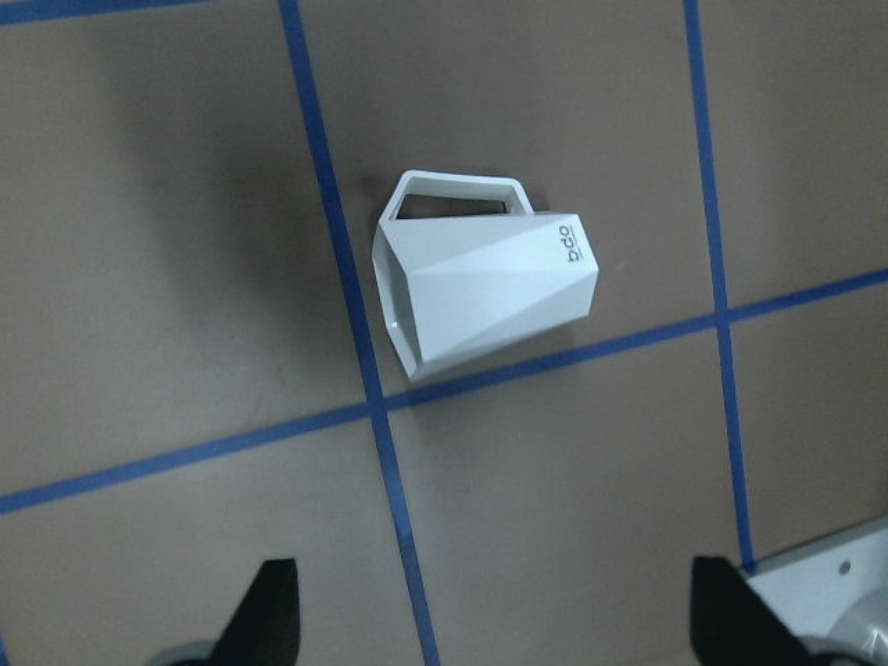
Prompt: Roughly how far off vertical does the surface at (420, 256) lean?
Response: 36 degrees

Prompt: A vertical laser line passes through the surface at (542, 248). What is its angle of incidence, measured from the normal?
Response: 25 degrees

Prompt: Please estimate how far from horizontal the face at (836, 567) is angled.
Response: 1 degree

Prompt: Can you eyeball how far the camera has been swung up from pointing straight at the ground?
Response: 17 degrees

